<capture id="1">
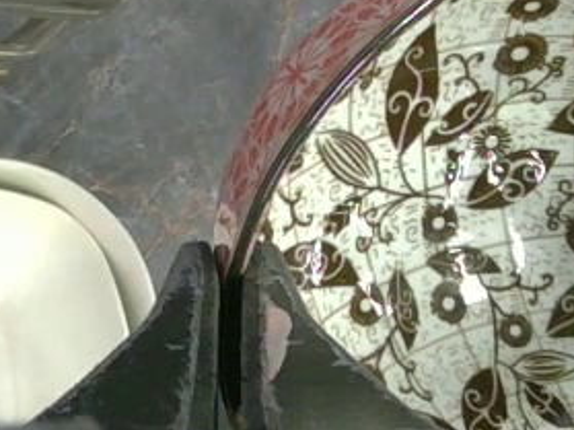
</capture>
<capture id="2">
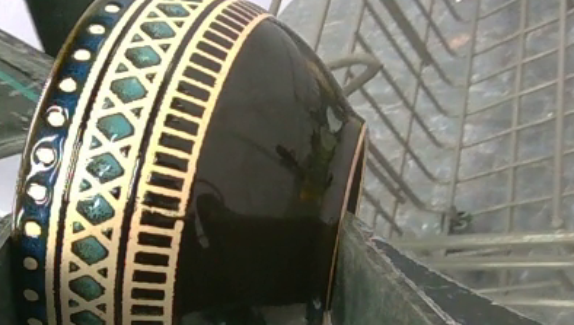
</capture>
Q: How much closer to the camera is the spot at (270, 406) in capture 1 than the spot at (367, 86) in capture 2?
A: 53.1 cm
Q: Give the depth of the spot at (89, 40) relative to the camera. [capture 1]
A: 40.4 cm
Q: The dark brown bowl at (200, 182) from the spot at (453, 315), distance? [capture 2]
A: 4.9 cm
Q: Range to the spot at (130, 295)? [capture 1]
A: 32.9 cm
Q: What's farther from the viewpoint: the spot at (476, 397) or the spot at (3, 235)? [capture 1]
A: The spot at (3, 235)
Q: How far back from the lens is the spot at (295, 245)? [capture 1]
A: 18.0 cm
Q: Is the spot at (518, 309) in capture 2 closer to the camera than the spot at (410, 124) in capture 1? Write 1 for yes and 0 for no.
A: 0
